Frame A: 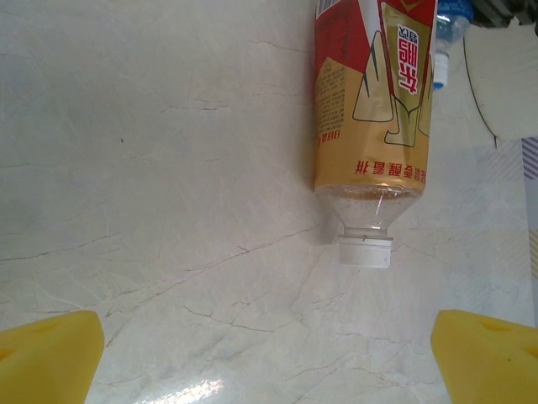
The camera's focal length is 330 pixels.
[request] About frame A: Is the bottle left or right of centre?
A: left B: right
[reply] B
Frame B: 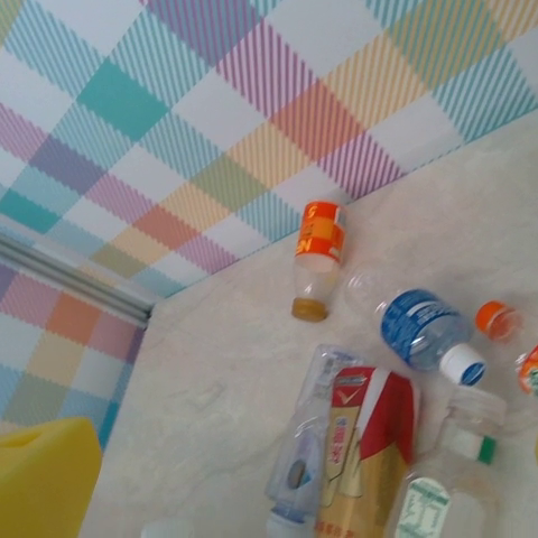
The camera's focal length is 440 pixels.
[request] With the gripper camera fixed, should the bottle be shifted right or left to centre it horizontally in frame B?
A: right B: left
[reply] B
